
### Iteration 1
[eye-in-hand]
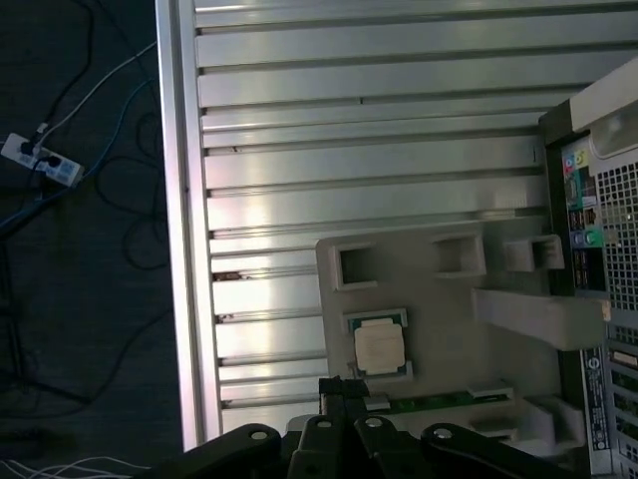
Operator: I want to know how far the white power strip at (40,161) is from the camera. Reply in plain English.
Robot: Measured from the camera, the white power strip at (40,161) is 45.2 inches away.
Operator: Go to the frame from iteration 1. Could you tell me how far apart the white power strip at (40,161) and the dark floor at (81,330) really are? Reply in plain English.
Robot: The real-world distance between the white power strip at (40,161) and the dark floor at (81,330) is approximately 20.3 inches.

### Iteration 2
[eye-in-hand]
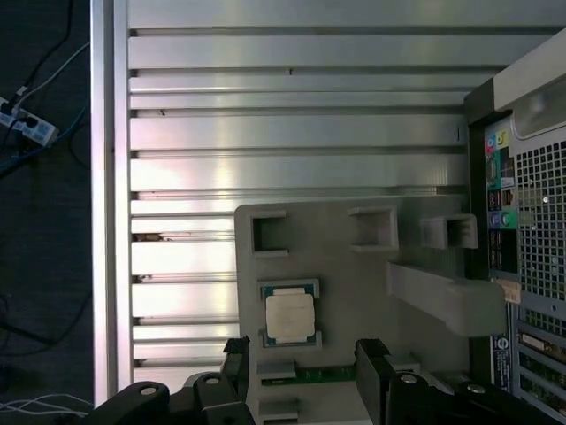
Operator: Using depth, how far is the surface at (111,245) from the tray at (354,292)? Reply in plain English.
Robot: The distance separating the surface at (111,245) and the tray at (354,292) is roughly 9.3 inches.
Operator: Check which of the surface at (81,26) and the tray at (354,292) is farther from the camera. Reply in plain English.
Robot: Between the surface at (81,26) and the tray at (354,292), the more distant from the lens is the surface at (81,26).

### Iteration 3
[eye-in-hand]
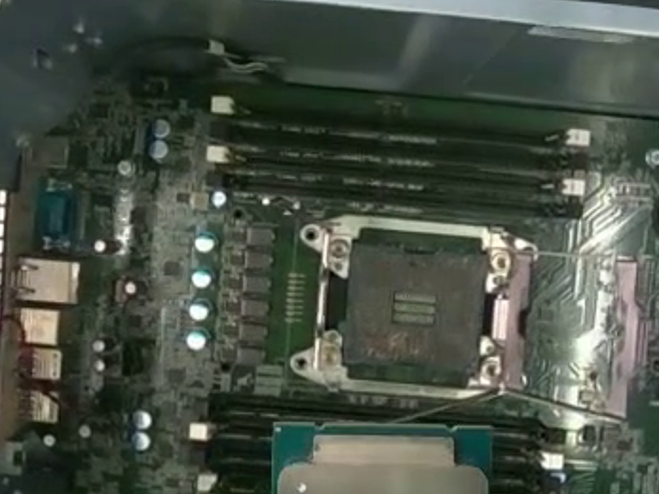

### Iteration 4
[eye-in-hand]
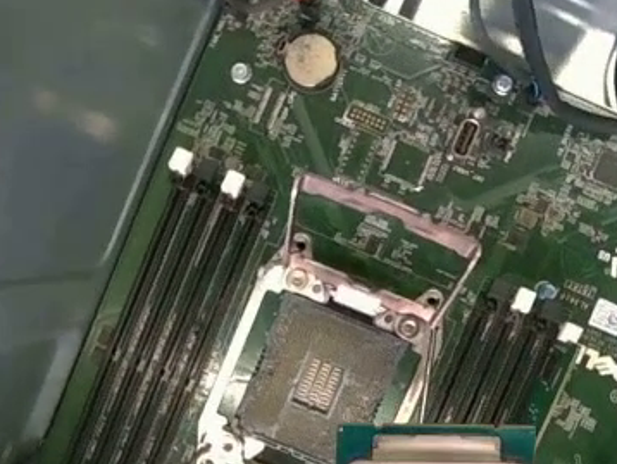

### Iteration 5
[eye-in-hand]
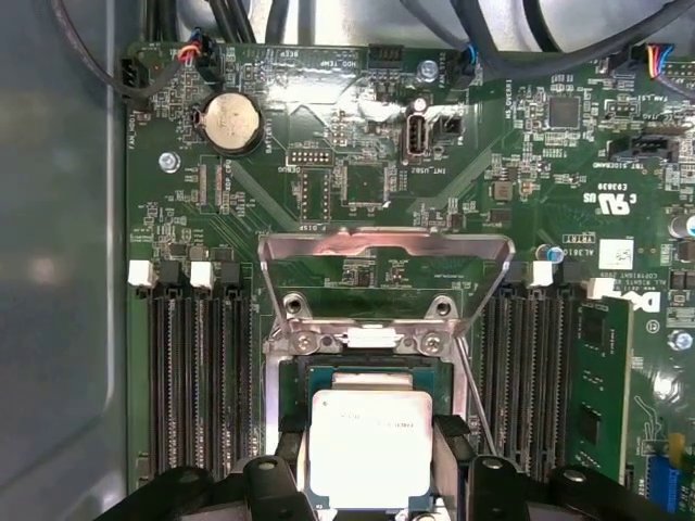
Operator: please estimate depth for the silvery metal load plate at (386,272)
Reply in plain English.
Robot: The distance between the lens and the silvery metal load plate at (386,272) is 6.4 inches.
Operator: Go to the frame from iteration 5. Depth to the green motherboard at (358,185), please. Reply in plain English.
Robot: The image puts the green motherboard at (358,185) at a depth of 6.3 inches.
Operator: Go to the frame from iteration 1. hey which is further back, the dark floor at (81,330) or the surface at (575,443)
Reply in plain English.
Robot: Between the dark floor at (81,330) and the surface at (575,443), the more distant from the lens is the dark floor at (81,330).
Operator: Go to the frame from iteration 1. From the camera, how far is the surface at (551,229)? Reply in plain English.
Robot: From the lens, the surface at (551,229) is about 14.6 inches away.
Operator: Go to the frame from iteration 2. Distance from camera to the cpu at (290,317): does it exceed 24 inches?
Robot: no
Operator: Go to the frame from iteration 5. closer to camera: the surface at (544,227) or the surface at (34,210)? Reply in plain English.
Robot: The nearer to the camera, of the surface at (544,227) and the surface at (34,210), is the surface at (34,210).
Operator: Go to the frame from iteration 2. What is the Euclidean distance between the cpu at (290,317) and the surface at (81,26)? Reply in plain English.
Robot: The direct distance between the cpu at (290,317) and the surface at (81,26) works out to 51.7 inches.
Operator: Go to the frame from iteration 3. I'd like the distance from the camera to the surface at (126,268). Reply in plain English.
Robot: The camera's distance to the surface at (126,268) comes out to 13.0 inches.
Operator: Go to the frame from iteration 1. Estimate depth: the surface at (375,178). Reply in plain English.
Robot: The camera depth at the surface at (375,178) is 14.9 inches.
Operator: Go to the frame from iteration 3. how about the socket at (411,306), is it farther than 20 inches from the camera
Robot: no
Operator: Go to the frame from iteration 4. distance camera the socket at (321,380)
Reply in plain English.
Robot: The estimated depth of the socket at (321,380) from the camera is 10.5 inches.
